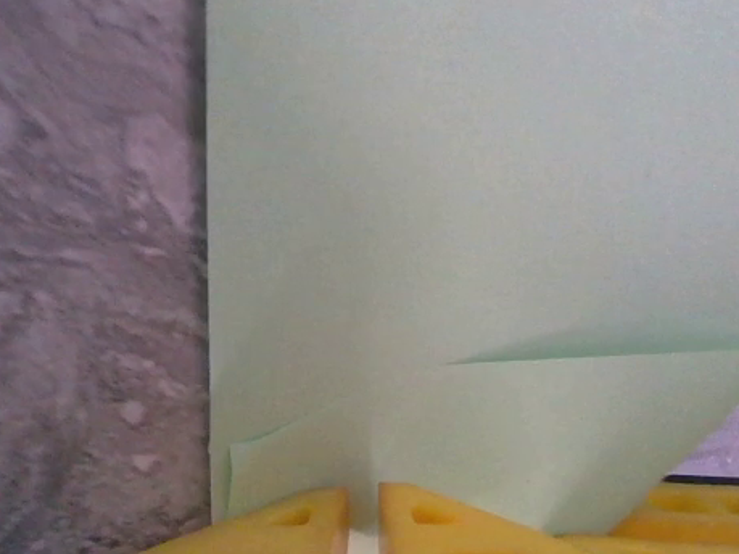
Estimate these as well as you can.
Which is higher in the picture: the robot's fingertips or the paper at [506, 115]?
The paper at [506, 115].
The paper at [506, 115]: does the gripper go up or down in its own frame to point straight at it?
Up.
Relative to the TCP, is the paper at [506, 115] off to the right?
Yes.
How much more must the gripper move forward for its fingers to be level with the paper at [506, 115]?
15 millimeters.
